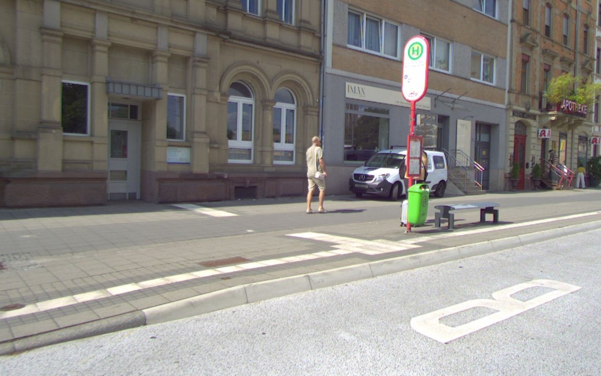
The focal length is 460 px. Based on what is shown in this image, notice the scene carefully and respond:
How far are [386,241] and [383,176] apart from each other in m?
8.19

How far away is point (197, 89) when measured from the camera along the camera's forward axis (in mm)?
12831

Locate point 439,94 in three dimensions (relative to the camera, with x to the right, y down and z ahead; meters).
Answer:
(6.38, -4.11, 20.62)

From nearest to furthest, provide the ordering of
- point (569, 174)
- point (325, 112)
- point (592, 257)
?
point (592, 257) < point (325, 112) < point (569, 174)

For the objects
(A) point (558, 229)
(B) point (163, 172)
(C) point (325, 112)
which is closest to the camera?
(A) point (558, 229)

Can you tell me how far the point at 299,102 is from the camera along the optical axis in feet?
52.8

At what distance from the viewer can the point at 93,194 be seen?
11.3 metres

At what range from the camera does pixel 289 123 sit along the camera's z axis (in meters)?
17.2

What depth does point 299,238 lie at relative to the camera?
24.9 feet

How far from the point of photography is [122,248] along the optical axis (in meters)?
6.99

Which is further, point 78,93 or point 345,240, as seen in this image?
point 78,93

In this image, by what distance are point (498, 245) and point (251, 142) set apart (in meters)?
9.28

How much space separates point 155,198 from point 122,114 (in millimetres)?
2532

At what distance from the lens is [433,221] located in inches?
395

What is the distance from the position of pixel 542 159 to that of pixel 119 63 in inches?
988

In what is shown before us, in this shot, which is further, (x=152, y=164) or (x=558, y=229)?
(x=152, y=164)

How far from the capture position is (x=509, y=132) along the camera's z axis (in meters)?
25.2

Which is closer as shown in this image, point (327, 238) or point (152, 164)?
point (327, 238)

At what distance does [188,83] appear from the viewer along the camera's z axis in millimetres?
13016

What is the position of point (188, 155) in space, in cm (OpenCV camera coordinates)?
(-316, -88, 1297)

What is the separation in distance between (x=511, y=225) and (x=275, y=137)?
1034cm

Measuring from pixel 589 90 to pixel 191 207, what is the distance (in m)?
28.3

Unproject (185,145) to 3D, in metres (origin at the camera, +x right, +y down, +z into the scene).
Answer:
(-3.22, -1.15, 12.85)
